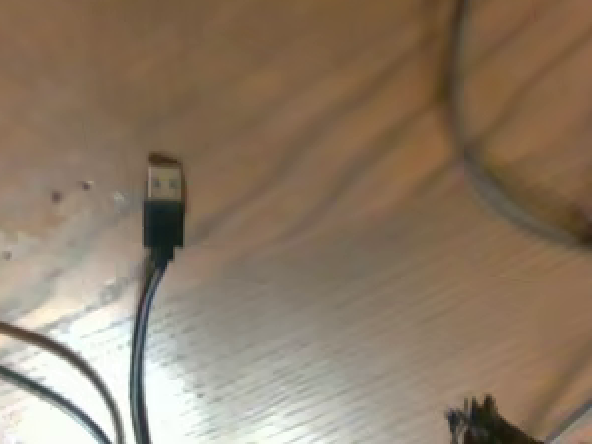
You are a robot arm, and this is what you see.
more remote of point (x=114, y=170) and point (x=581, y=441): Point (x=581, y=441).
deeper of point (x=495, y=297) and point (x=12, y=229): Point (x=495, y=297).
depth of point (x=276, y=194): 24.6 centimeters.
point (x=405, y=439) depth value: 29.0 centimeters.
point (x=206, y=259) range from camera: 24.8 centimeters.
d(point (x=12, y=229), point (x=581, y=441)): 26.4 centimeters.
